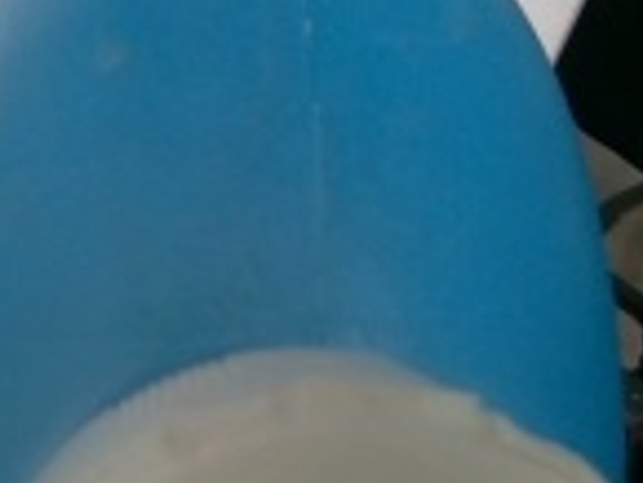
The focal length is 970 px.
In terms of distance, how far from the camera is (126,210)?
7.0 cm

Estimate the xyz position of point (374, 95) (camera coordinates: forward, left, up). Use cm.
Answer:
(7.8, -0.4, 1.1)

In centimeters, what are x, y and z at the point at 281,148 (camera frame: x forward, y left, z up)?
(7.3, 0.3, 0.7)

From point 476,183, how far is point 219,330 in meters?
0.024

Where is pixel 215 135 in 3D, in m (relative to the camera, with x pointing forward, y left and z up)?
(0.073, 0.008, 0.008)

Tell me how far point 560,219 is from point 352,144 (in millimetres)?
19

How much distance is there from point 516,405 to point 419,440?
0.018 m

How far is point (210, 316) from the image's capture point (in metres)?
0.067

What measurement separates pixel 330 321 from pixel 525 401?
0.017 meters

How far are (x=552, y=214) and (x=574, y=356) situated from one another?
0.037ft

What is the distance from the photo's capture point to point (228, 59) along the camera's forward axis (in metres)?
0.076

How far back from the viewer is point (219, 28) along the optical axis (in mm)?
78

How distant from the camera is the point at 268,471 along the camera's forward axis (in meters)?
0.055

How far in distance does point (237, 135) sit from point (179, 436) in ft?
0.085

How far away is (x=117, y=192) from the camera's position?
7.1 centimetres

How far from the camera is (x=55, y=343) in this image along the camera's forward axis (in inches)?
2.63

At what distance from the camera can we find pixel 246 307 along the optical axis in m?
0.067

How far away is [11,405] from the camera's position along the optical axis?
0.218ft
